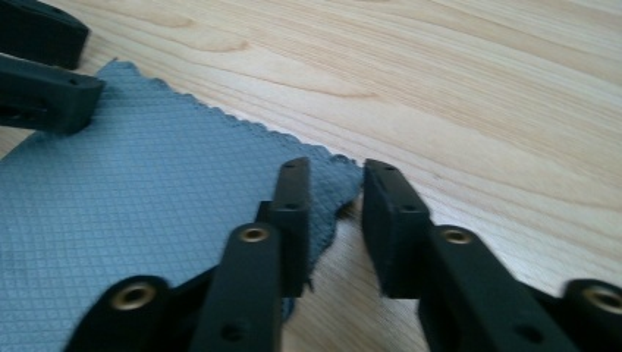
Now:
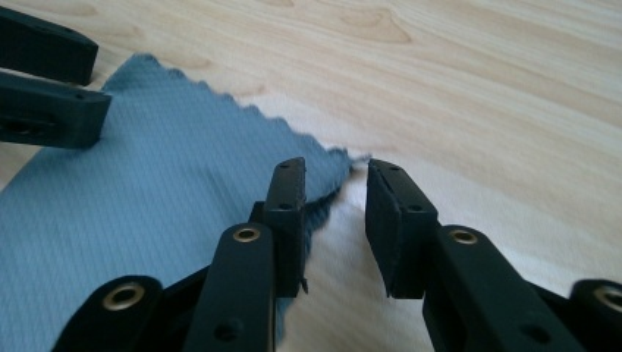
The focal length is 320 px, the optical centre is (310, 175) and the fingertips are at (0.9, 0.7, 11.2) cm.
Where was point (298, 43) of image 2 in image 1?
[279, 3]
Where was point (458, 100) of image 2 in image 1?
[434, 51]
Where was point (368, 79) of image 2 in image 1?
[348, 34]
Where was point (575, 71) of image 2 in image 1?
[543, 24]
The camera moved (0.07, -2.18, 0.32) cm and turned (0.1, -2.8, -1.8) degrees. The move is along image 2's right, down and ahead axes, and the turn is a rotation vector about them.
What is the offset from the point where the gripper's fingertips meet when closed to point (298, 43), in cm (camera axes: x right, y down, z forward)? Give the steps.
Same point in image 1: (279, 3)
Lens distortion: small
Without the rotation = (279, 3) rotated by (-0.1, 2.8, 1.8) degrees = (300, 4)
Disparity in y = 4 - 43 = -39 px
Pixels from centre = 4 - 175 = -171 px
Depth = (focal length * move down - pixels from centre * move ahead) / disparity = (320 * (-2.18) - (-171) * 0.32) / (-39) = (-697.6 - (-54.72)) / (-39) = -642.88 / (-39) = 16.5 cm
Right of the camera = (x - centre x) * depth / focal length = (298 - 310) * 16.5 / 320 = -0.6 cm
Down from the camera = (y - centre y) * depth / focal length = (43 - 175) * 16.5 / 320 = -6.8 cm
From the fingertips = (right, down, depth) - fingertips = (-0.6, -6.8, 16.5) - (0.9, 0.7, 11.2) = (-1.5, -7.5, 5.3) cm
If I closed now, would that point be between the fingertips? no
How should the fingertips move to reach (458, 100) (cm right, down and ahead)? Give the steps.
Same point in image 1: (434, 51)
Lens distortion: small
Without the rotation = (434, 51) rotated by (-0.1, 2.8, 1.8) degrees = (456, 53)
Disparity in y = 53 - 100 = -47 px
Pixels from centre = 53 - 175 = -122 px
Depth = (focal length * move down - pixels from centre * move ahead) / disparity = (320 * (-2.18) - (-122) * 0.32) / (-47) = (-697.6 - (-39.04)) / (-47) = -658.56 / (-47) = 14.0 cm
Right of the camera = (x - centre x) * depth / focal length = (458 - 310) * 14.0 / 320 = 6.5 cm
Down from the camera = (y - centre y) * depth / focal length = (100 - 175) * 14.0 / 320 = -3.3 cm
From the fingertips = (right, down, depth) - fingertips = (6.5, -3.3, 14.0) - (0.9, 0.7, 11.2) = (5.6, -4.0, 2.8) cm
If I closed now, would that point be between the fingertips? no
